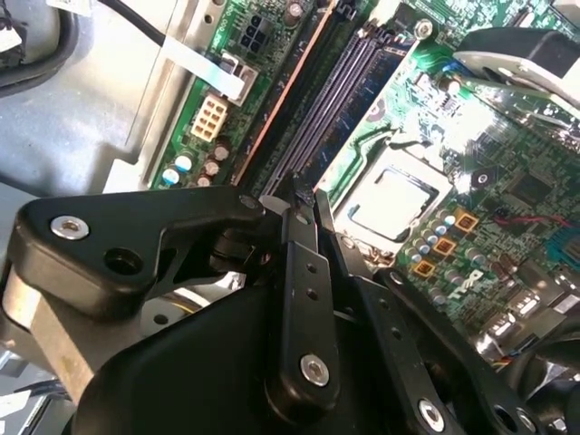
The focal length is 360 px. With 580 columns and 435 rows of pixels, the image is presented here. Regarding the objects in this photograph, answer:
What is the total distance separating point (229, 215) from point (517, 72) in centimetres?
10.2

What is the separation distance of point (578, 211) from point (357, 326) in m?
0.20

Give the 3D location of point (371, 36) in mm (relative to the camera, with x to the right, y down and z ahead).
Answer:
(35, -77, 151)

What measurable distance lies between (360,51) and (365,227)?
0.09 meters

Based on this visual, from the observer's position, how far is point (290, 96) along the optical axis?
0.536ft

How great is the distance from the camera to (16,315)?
72 mm

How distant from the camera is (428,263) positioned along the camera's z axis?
0.21 meters

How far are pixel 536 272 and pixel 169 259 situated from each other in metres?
0.23

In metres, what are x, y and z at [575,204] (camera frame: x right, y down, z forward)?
(0.167, -0.007, 0.207)

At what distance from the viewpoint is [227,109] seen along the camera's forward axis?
0.16m

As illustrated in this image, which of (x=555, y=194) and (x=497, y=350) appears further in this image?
(x=497, y=350)

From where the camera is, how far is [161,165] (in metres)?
0.18

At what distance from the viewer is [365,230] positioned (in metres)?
0.20

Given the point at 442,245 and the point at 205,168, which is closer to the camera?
the point at 205,168

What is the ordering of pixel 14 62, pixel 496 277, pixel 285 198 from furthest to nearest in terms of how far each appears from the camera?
pixel 496 277, pixel 14 62, pixel 285 198

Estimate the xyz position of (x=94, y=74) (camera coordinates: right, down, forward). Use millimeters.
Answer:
(-96, -70, 176)

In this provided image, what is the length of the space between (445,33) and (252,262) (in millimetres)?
135

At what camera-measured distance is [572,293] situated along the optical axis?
0.19 metres

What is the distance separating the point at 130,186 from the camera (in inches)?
7.61

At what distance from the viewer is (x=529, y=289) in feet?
0.76

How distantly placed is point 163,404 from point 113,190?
6.51 inches

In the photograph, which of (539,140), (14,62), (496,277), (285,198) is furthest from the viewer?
(496,277)

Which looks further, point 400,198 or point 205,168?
point 400,198
